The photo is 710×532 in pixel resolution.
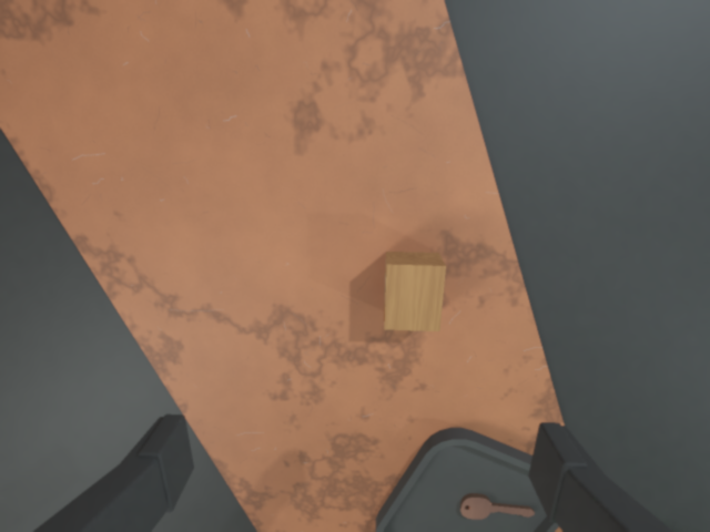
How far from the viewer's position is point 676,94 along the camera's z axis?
18.7 centimetres

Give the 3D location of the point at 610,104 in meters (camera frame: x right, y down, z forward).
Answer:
(0.126, -0.079, 0.190)

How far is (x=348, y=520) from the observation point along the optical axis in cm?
28.8

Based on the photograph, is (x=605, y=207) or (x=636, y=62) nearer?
(x=636, y=62)

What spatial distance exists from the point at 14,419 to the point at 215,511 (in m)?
0.159

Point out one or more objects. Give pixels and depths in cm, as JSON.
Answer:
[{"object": "block", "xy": [414, 290], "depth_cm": 20.1}, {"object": "key", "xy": [484, 507], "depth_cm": 26.8}, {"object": "tray", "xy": [458, 476], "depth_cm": 26.5}]

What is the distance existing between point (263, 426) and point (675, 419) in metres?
0.267

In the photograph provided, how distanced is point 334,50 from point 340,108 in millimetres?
26

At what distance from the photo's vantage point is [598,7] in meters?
0.177

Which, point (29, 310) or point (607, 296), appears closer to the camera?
point (607, 296)

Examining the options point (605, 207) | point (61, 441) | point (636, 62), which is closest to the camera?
point (636, 62)

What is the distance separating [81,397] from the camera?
268 mm

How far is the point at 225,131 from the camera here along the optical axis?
20.3 centimetres

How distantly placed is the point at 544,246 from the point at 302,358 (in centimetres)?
15.8

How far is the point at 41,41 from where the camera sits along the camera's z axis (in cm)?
19.4

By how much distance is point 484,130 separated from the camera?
197 millimetres

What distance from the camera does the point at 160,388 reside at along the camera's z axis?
0.857ft

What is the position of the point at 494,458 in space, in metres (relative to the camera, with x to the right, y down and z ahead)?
(0.093, 0.128, 0.258)
